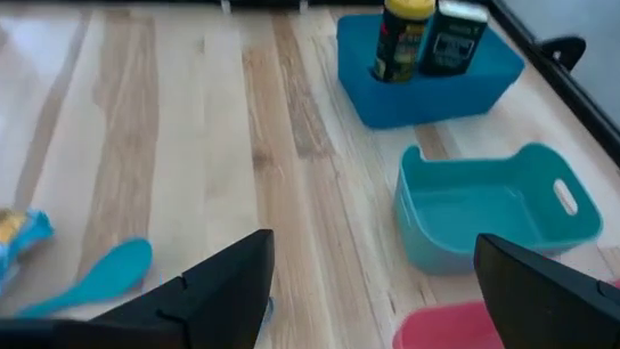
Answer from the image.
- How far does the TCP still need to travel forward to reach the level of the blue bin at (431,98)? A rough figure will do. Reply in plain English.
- Along the gripper's pointing direction, the blue bin at (431,98) lies ahead of the fingertips by 0.30 m.
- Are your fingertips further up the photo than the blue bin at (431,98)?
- No.
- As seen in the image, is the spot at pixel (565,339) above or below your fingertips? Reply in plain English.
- In the image, the spot at pixel (565,339) is below the fingertips.
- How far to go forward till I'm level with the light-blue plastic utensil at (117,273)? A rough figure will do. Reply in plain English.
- Looking down the gripper's axis, the fingertips are behind the light-blue plastic utensil at (117,273) by 0.13 m.
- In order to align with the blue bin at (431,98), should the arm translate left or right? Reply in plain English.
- With respect to the fingers, the blue bin at (431,98) is located on the right.
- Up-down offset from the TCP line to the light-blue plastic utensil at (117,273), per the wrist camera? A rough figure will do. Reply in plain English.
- In the gripper frame, the vertical correction needed to align with the light-blue plastic utensil at (117,273) is 0.10 m down.
